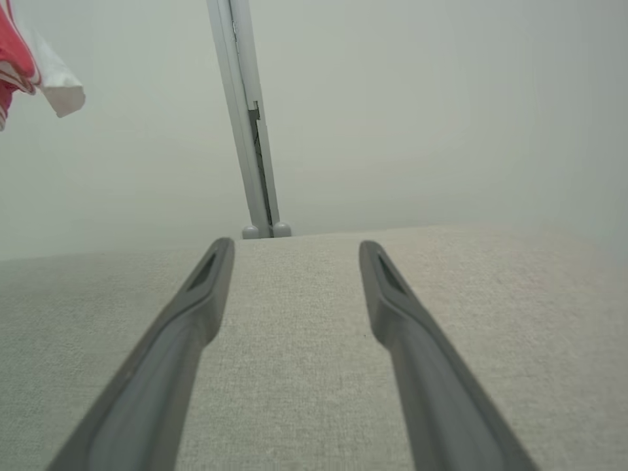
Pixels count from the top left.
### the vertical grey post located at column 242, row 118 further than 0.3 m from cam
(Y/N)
Y

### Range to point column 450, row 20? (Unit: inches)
20.3 in

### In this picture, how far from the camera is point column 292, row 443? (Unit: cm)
18.3 cm

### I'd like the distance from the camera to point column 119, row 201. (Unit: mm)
683 mm

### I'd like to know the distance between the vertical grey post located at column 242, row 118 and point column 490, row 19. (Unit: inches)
17.6 in

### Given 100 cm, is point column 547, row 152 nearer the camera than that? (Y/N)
Y

